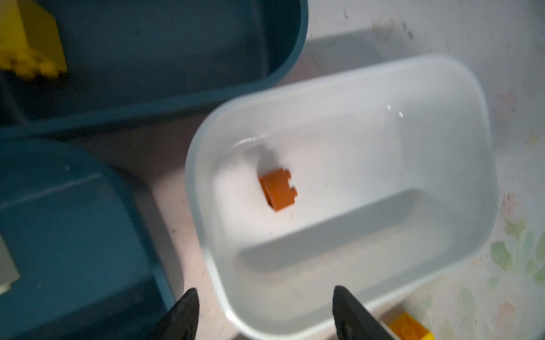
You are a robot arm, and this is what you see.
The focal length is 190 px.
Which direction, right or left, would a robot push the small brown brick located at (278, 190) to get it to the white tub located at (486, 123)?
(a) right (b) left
a
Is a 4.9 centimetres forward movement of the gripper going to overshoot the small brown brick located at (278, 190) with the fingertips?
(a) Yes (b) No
b
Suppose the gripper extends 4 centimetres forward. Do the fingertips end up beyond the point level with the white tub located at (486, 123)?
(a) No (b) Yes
a
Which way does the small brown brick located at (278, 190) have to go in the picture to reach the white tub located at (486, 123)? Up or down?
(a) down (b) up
b
